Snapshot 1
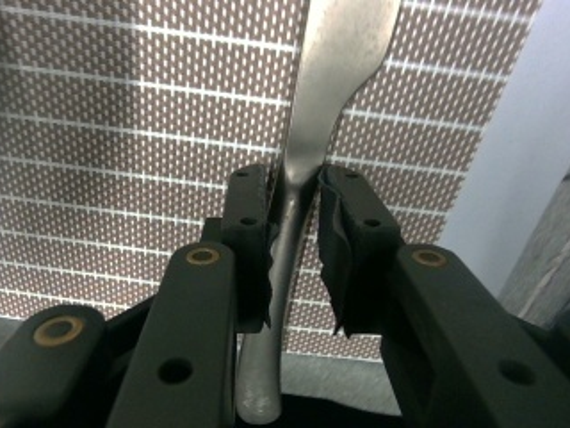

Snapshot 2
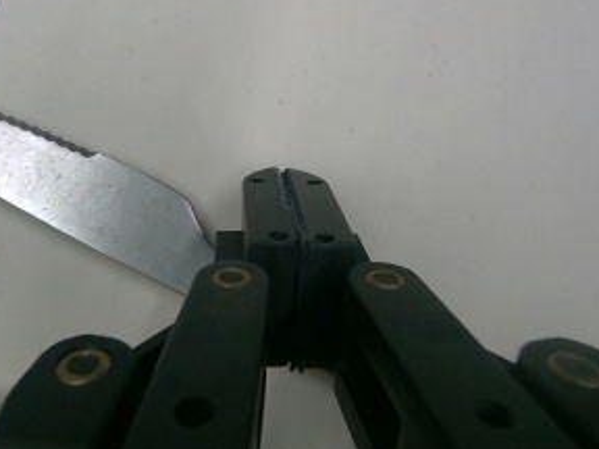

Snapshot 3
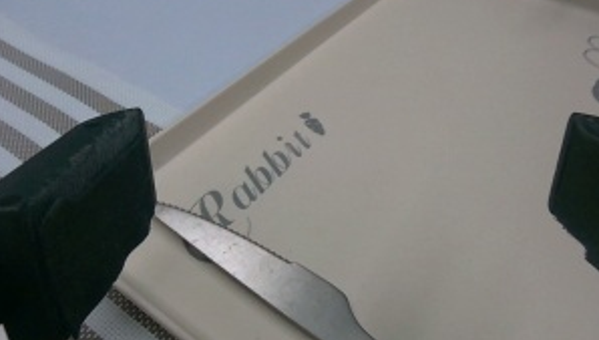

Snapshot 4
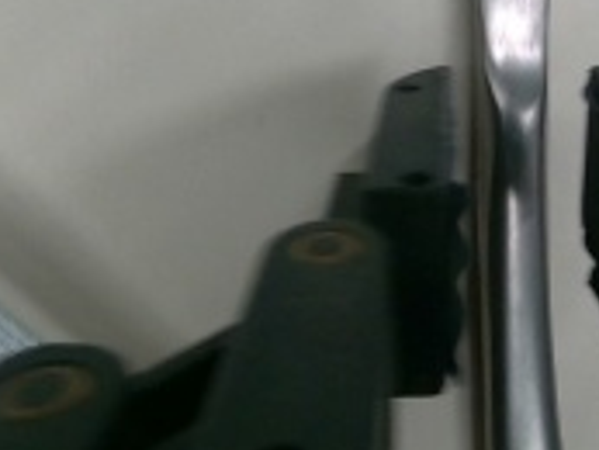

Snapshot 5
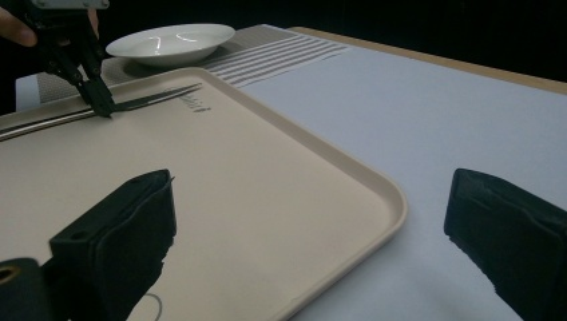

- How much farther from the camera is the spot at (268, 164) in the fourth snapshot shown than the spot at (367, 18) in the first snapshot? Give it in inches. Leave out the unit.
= 0.8
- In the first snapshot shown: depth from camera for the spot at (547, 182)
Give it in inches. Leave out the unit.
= 4.3
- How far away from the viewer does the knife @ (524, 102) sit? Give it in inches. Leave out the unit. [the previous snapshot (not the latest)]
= 3.9
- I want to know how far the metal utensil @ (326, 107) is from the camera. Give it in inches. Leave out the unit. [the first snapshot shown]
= 3.8
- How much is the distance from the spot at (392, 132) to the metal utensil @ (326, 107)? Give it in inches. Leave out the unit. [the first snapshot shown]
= 0.8
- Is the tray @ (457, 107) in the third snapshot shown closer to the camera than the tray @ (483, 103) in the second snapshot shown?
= No.
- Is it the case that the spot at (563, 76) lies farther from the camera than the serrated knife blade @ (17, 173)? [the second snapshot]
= Yes.
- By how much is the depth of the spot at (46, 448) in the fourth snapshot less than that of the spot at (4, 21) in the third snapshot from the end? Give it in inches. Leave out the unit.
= 9.6
